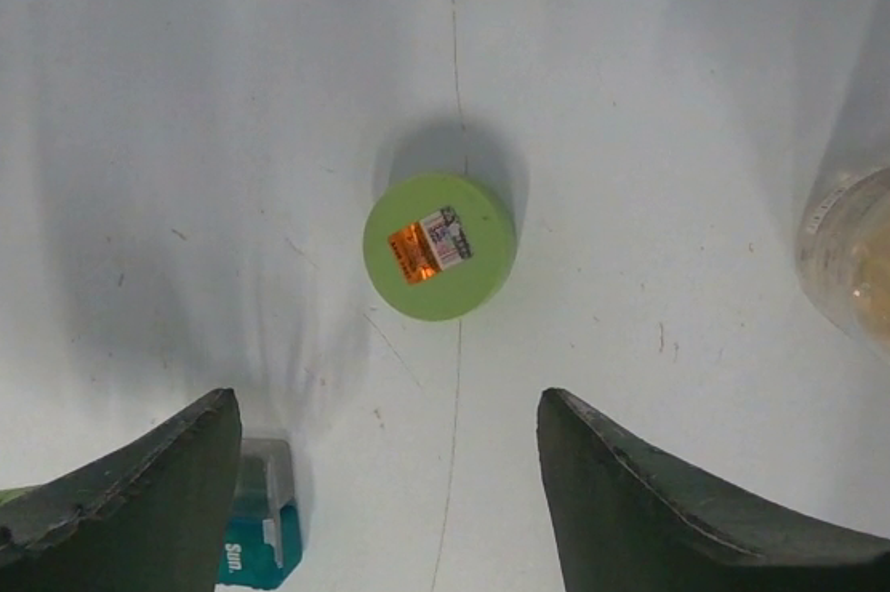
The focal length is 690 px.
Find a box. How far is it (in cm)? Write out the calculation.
Pixel: (260, 530)
Edges: (256, 588), (281, 438)
Size in the image = √((281 − 256)² + (588 − 438)²) = 152 px
Real size ≈ 5.9 cm
Depth = focal length × real size ÷ size in the image = 690 × 5.9 ÷ 152 = 26.8 cm
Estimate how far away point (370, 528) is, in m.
0.275
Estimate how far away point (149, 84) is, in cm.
27.2
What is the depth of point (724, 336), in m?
0.216
